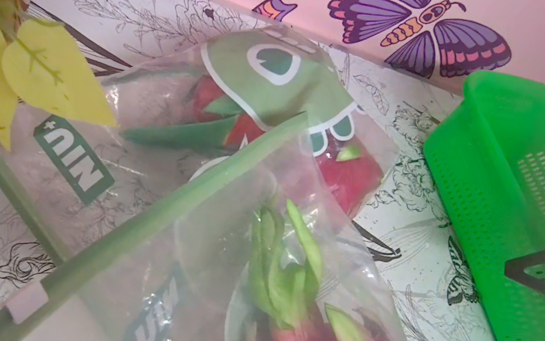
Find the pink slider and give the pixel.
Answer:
(26, 304)

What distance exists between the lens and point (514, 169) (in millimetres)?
671

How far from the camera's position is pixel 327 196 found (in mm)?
335

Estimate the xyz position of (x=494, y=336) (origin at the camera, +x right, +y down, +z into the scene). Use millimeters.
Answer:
(256, 187, 511)

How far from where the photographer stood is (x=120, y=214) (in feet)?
0.83

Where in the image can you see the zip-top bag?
(198,309)

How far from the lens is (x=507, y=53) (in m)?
0.73

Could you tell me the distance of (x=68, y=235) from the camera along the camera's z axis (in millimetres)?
234

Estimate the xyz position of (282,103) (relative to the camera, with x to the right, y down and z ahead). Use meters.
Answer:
(0.004, -0.048, 0.320)

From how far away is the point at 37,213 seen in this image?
0.23 metres

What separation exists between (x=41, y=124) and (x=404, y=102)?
0.52 metres

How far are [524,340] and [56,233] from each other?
489 mm

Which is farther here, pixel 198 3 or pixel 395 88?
pixel 395 88

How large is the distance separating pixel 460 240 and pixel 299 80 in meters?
0.31

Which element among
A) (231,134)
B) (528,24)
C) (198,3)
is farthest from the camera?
(528,24)

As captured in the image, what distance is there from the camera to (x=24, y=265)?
0.25 meters

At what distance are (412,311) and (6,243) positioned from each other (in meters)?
0.41

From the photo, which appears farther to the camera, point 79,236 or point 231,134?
point 231,134

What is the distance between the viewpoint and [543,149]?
0.65m

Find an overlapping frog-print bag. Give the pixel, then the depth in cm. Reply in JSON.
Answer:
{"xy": [272, 76], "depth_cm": 32.3}
